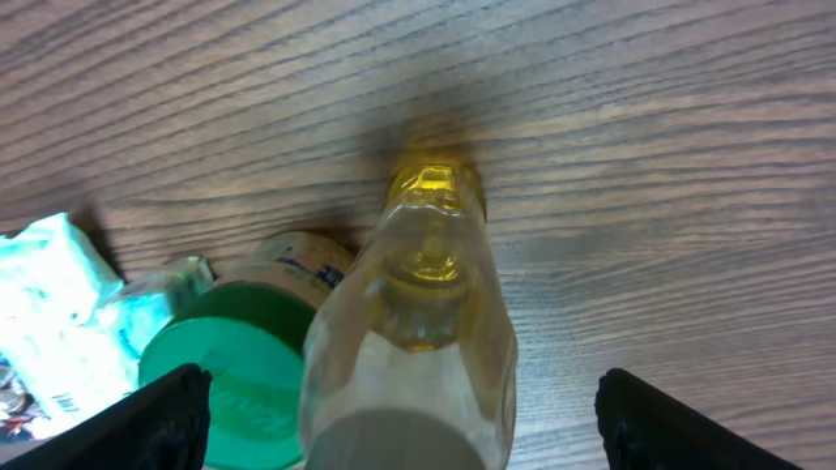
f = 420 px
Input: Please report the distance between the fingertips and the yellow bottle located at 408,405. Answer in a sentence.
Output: Measured from the fingertips, the yellow bottle located at 408,405 is 32 mm away.
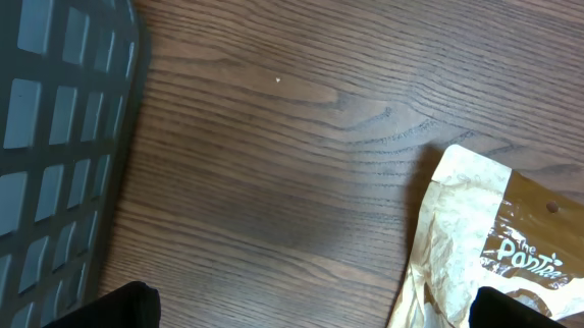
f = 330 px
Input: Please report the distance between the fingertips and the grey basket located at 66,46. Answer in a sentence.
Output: Measured from the fingertips, the grey basket located at 66,46 is 143 mm away.
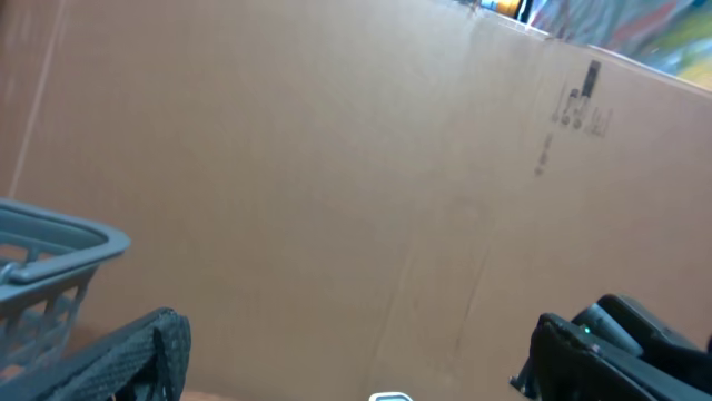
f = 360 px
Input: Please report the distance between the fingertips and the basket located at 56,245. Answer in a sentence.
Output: Measured from the fingertips, the basket located at 56,245 is 408 mm away.
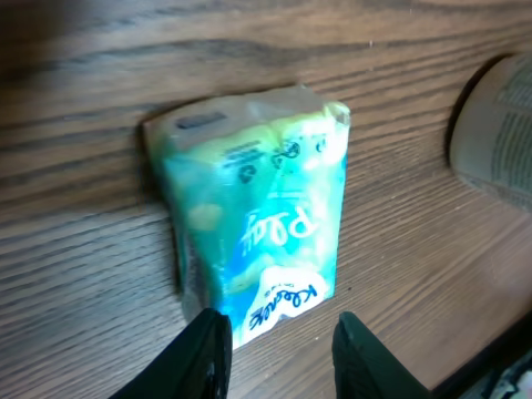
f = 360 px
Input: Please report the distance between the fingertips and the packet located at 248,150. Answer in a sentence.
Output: Measured from the fingertips, the packet located at 248,150 is 47 mm away.
